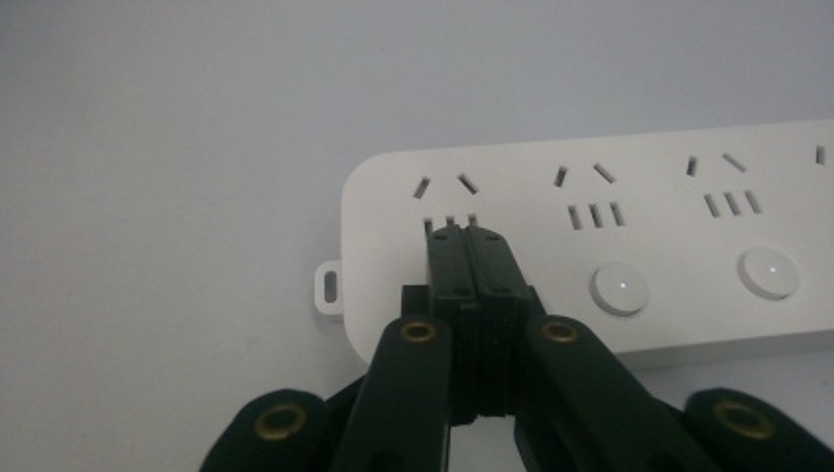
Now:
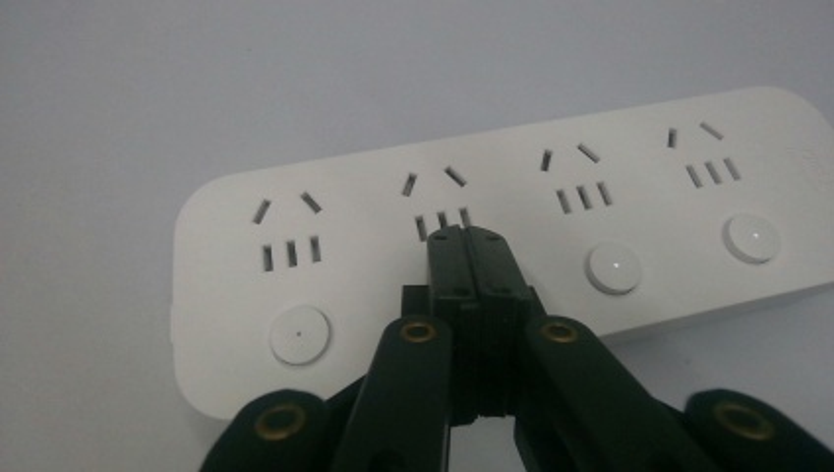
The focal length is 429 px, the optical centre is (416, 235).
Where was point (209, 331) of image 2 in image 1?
[376, 291]
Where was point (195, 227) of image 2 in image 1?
[360, 196]
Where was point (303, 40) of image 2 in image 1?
[431, 44]
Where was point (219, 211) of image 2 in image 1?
[381, 184]
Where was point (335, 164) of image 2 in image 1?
[489, 151]
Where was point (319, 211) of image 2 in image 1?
[476, 192]
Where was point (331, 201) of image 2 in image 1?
[487, 185]
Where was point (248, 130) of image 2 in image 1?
[380, 121]
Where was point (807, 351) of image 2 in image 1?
out of view
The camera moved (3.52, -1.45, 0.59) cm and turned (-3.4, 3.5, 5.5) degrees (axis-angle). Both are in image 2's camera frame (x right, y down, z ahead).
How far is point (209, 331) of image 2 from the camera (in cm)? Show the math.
Same point in image 1: (376, 291)
Lens distortion: small
Corrected for the turn = (376, 291) rotated by (3.4, -3.5, -5.5) degrees = (354, 270)
Parallax in x = 354 - 209 = 145 px
Pixels from centre = 354 - 416 = -62 px
Depth = (focal length * move right - pixels from centre * move ahead) / parallax = (429 * 3.52 - (-62) * 0.59) / 145 = (1510.08 - (-36.58)) / 145 = 1546.66 / 145 = 10.7 cm
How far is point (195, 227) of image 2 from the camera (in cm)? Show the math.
Same point in image 1: (360, 196)
Lens distortion: small
Corrected for the turn = (360, 196) rotated by (3.4, -3.5, -5.5) degrees = (328, 177)
Parallax in x = 328 - 195 = 133 px
Pixels from centre = 328 - 416 = -88 px
Depth = (focal length * move right - pixels from centre * move ahead) / parallax = (429 * 3.52 - (-88) * 0.59) / 133 = (1510.08 - (-51.92)) / 133 = 1562 / 133 = 11.7 cm
